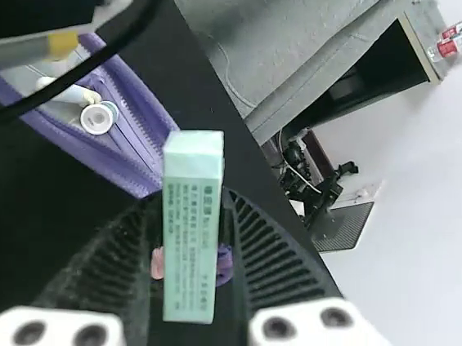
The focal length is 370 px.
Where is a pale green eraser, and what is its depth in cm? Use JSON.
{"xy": [193, 224], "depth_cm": 12.2}
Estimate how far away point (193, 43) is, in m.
0.444
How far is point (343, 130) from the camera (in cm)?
182.8
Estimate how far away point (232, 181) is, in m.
0.405
